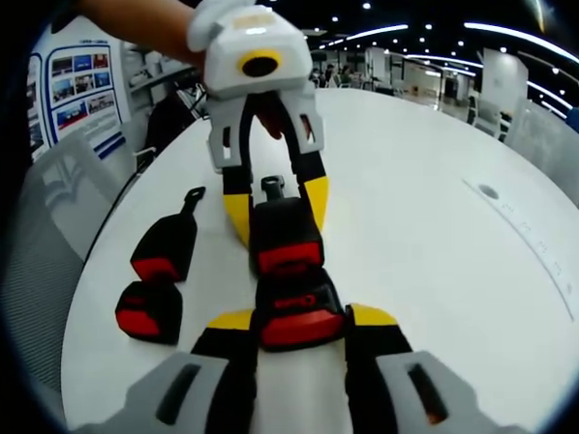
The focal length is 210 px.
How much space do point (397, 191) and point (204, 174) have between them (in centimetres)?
28.5

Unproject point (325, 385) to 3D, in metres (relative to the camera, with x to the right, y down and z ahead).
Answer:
(0.020, 0.097, 0.086)

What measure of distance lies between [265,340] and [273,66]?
0.517 ft

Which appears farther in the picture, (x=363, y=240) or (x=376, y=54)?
(x=376, y=54)

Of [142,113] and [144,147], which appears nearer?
[144,147]

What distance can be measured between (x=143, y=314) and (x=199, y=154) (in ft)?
1.22

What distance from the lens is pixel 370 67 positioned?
4586 mm

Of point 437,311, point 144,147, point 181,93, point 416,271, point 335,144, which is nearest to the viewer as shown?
point 437,311

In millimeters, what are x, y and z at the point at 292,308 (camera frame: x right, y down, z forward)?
(2, 49, 100)

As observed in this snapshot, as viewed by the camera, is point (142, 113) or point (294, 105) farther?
point (142, 113)

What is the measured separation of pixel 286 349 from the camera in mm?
103

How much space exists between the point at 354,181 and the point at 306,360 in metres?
0.21

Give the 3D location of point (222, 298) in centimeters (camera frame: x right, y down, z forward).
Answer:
(-5.1, 6.1, 13.9)

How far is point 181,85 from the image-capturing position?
2.962 ft

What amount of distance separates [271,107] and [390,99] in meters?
1.15

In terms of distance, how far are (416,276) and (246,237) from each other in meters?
0.14

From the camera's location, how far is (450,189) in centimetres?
21.5

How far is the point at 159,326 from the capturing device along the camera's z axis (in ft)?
0.32

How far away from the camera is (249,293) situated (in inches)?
5.57

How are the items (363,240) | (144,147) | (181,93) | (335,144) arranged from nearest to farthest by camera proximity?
(363,240)
(335,144)
(181,93)
(144,147)

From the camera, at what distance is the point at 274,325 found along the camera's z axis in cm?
9.5

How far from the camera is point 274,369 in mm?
97

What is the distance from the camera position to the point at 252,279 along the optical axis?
15.1cm
